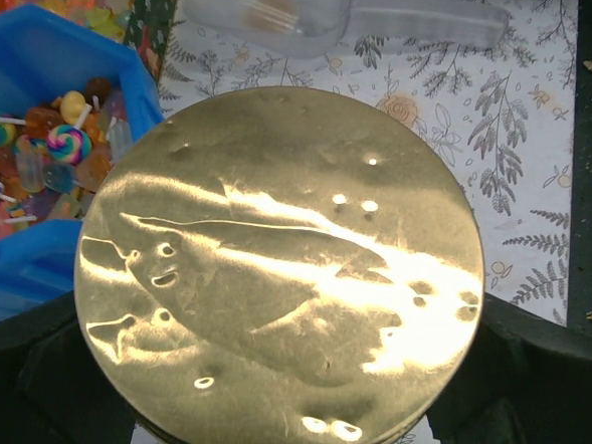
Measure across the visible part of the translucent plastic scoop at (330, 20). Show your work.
Physical size ≈ 26.2 cm
Opposite edges: (184, 1), (496, 43)
Apparent size = sqrt((496 - 184)^2 + (43 - 1)^2) = 315 px
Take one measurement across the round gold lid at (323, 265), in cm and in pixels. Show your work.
Physical size ≈ 8.0 cm
Opposite edges: (76, 265), (481, 265)
Apparent size = 481 - 76 = 405 px
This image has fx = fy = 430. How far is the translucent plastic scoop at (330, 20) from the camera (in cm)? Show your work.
Depth = focal length * physical size / apparent size = 430 * 26.2 / 315 = 35.8 cm
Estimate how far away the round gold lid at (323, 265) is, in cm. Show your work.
Depth = focal length * physical size / apparent size = 430 * 8.0 / 405 = 8.5 cm
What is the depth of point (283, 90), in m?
0.10
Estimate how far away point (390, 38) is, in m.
0.33
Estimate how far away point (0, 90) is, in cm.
27.0
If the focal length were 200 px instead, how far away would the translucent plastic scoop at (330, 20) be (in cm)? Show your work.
Depth = focal length * physical size / apparent size = 200 * 26.2 / 315 = 16.6 cm
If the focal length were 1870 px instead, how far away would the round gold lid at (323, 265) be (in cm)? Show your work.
Depth = focal length * physical size / apparent size = 1870 * 8.0 / 405 = 36.9 cm
